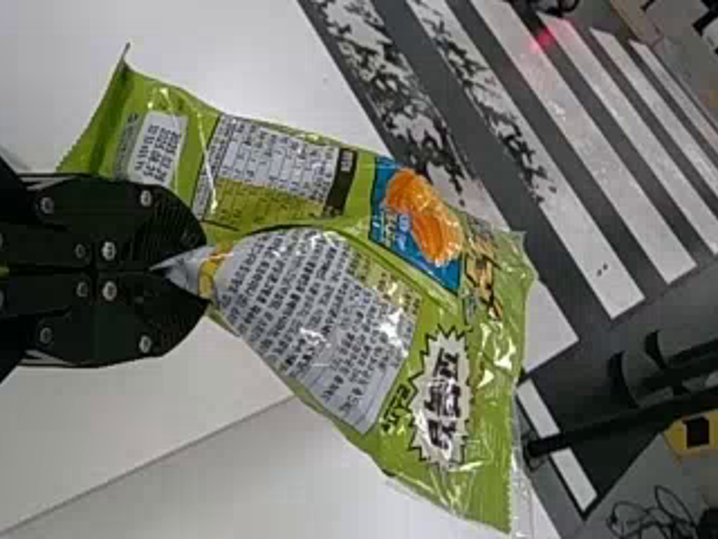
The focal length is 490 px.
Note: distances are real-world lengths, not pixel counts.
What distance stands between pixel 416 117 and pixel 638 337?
4.588ft

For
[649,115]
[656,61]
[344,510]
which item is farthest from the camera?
[656,61]

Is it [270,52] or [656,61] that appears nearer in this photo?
[270,52]

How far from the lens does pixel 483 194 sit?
210.0cm

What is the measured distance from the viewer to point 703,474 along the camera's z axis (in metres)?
1.833

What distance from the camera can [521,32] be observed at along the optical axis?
11.135 feet

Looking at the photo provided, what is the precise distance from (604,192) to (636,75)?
7.856 feet

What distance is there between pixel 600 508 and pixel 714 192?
11.323ft

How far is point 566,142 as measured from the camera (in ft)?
9.324

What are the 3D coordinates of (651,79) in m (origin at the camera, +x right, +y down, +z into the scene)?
(2.849, -1.847, 4.701)

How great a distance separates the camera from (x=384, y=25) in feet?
7.822

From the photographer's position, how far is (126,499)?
0.307m

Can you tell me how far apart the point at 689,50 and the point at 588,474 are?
6188 mm

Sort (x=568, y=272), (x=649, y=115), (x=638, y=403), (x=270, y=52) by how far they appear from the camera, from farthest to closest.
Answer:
(x=649, y=115), (x=568, y=272), (x=638, y=403), (x=270, y=52)

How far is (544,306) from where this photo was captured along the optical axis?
1.928 meters

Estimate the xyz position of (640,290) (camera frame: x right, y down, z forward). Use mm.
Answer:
(1407, 107, 2426)

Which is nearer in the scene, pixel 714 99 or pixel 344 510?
pixel 344 510

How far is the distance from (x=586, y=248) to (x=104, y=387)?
240.8 centimetres

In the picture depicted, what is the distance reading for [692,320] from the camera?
256.6cm

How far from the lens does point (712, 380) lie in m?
2.298

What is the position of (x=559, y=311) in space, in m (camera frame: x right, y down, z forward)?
(0.811, 0.168, 1.967)

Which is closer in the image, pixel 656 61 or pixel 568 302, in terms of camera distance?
pixel 568 302

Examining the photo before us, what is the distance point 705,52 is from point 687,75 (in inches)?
20.86
